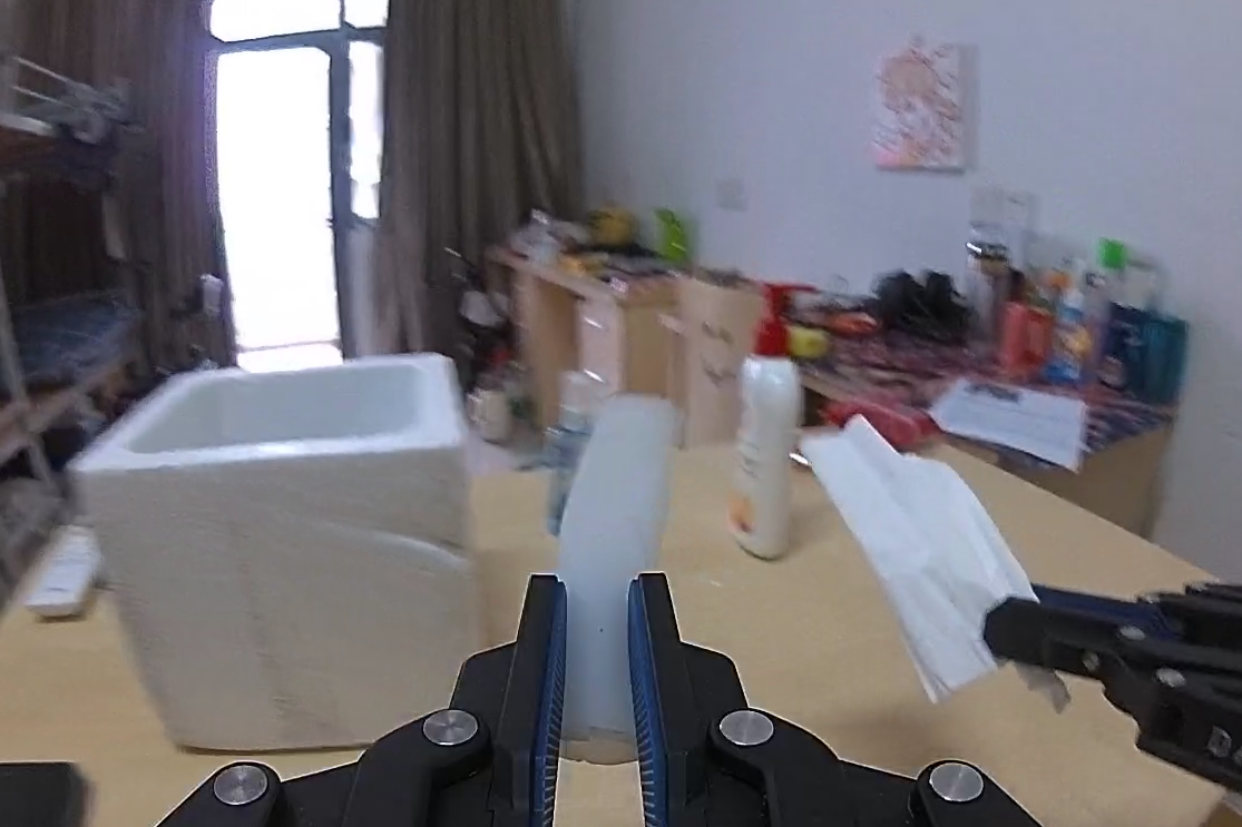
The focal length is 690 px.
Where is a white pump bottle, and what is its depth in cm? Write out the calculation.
Location: (765, 473)
Opposite edges: (759, 556), (778, 288)
Size in pixels = √((778 − 759)² + (556 − 288)²) = 269 px
Actual size ≈ 19.4 cm
Depth = focal length × actual size ÷ size in pixels = 690 × 19.4 ÷ 269 = 49.8 cm
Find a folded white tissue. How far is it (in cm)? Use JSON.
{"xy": [919, 545], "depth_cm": 20.3}
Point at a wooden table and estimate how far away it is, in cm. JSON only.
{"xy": [813, 646], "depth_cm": 38.5}
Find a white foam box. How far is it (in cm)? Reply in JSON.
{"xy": [290, 534], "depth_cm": 25.9}
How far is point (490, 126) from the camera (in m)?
3.421
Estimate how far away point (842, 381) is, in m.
0.952
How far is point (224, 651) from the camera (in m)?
0.266
